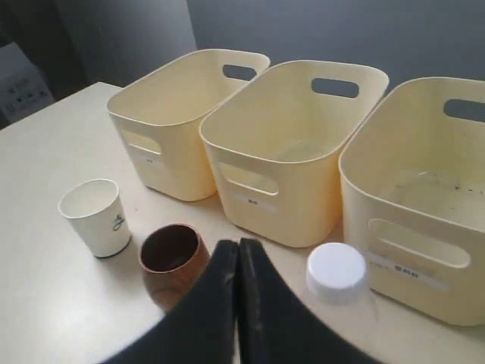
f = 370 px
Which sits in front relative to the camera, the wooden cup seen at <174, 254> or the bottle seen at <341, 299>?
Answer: bottle
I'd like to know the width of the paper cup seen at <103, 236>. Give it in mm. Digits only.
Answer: 62
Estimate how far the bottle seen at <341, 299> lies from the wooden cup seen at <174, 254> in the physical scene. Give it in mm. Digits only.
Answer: 238
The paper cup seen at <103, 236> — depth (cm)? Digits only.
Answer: 47.1
